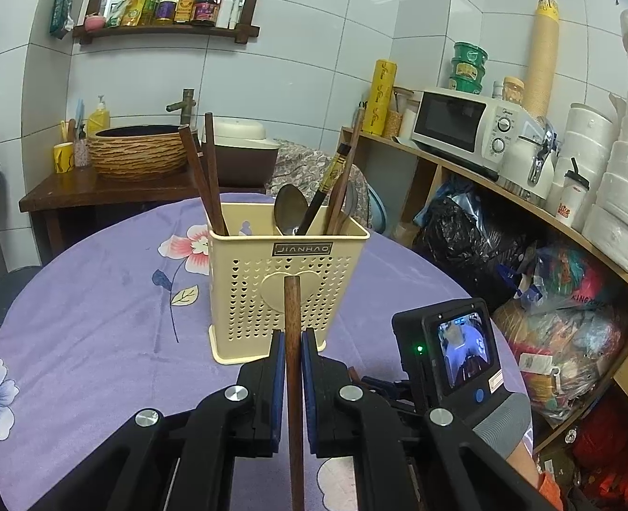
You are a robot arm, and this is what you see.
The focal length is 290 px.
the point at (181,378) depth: 25 centimeters.
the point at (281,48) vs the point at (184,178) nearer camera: The point at (184,178).
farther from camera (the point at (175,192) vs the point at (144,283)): The point at (175,192).
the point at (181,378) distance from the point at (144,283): 17 centimeters.
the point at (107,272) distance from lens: 35 centimeters.
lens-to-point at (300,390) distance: 11 centimeters.
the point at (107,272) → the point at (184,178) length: 51 centimeters.
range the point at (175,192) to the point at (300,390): 75 centimeters.
